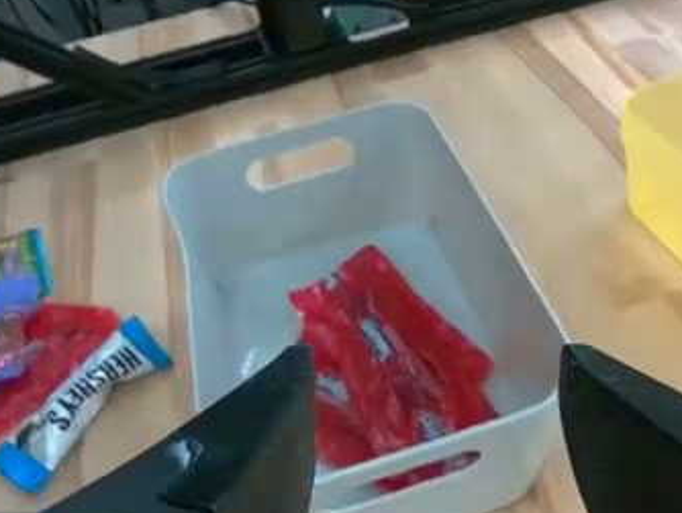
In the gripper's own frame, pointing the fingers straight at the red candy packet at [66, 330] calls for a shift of 19.1 cm to the left and 10.7 cm down.
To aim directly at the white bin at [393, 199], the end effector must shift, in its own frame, down.
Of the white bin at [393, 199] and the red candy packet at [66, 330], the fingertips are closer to the white bin.
